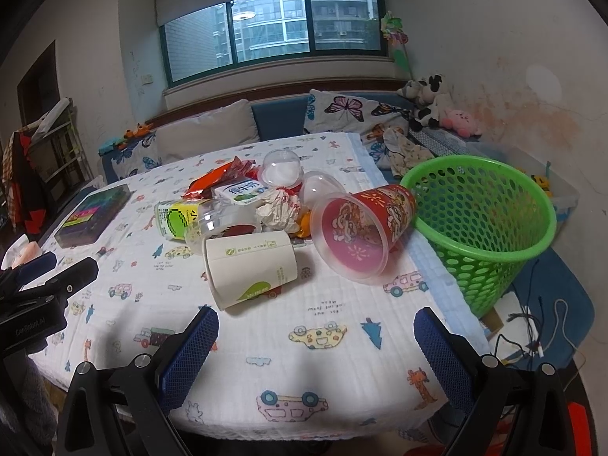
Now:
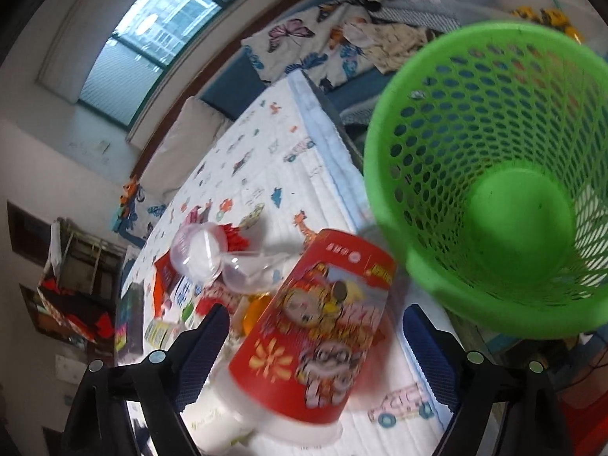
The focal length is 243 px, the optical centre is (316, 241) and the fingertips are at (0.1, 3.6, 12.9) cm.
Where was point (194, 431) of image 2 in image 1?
[226, 258]
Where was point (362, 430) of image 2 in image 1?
[377, 297]
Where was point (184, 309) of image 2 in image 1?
[239, 195]
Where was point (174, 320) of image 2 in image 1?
[229, 198]
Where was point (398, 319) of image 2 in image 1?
[407, 243]
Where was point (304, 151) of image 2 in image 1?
[356, 171]
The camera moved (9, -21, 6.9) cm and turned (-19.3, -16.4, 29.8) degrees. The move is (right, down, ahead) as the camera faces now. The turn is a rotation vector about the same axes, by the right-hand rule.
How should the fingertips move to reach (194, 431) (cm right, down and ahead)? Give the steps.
Same point in image 1: (226, 258)
Lens distortion: too large to triangulate
Estimated depth ≈ 15.3 cm
Right of the camera ≈ -11.4 cm
Down from the camera ≈ 17.9 cm
From the fingertips = (right, down, depth) − fingertips = (-11.4, 17.9, 15.3) − (0.1, 3.6, 12.9) = (-11.5, 14.3, 2.4) cm
Between the fingers? no
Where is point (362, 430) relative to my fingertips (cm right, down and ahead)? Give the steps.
Same point in image 1: (377, 297)
Lens distortion: too large to triangulate
Estimated depth ≈ 13.6 cm
Right of the camera ≈ 3.4 cm
Down from the camera ≈ 13.9 cm
From the fingertips = (right, down, depth) − fingertips = (3.4, 13.9, 13.6) − (0.1, 3.6, 12.9) = (3.3, 10.3, 0.7) cm
Between the fingers? no
